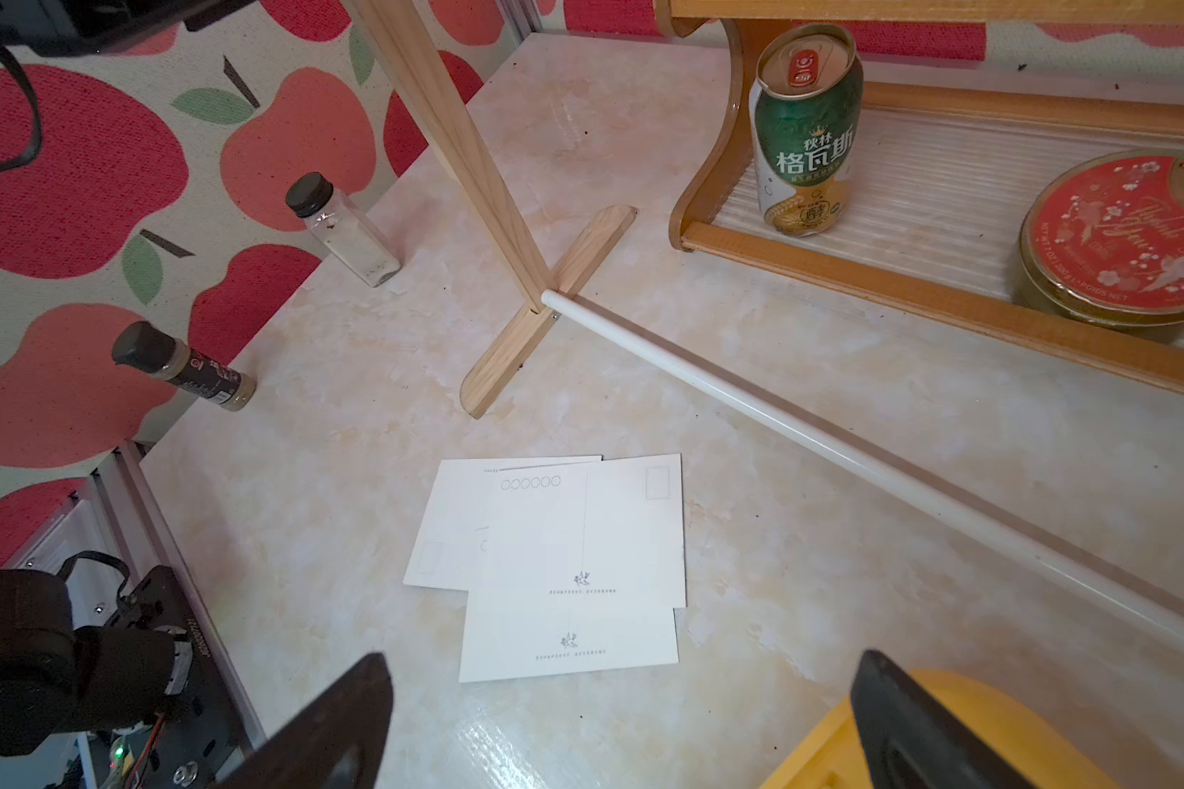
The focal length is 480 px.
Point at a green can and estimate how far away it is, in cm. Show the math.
Pixel: (809, 75)
Endpoints: (753, 122), (855, 135)
Size in the image = √((855 − 753)² + (135 − 122)²) = 103 px
Physical size ≈ 6.2 cm
Depth = focal length × physical size ÷ size in the image = 480 × 6.2 ÷ 103 = 28.9 cm
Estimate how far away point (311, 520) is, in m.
0.409
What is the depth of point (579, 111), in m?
0.551
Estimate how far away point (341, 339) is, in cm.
50.7
